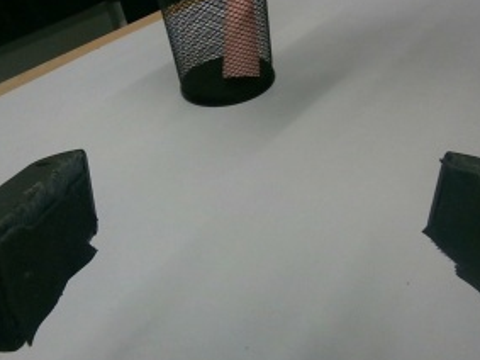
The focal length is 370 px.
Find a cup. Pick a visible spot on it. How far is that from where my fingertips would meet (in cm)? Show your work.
Where the fingertips would meet: pixel (251, 165), depth ≈ 10.8 cm
Cup: pixel (216, 43), depth ≈ 27.1 cm
Ahead = object depth − fingertip depth = 27.1 − 10.8 = 16.3 cm
Right of the fingertips ≈ -1.9 cm
Down from the fingertips ≈ -9.7 cm
Straight-line distance = √(ahead² + right² + down²) = √(16.3² + (-1.9)² + (-9.7)²) = 19.1 cm
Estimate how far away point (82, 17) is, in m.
1.675
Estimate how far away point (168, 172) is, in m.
0.243
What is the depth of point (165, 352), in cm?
15.1
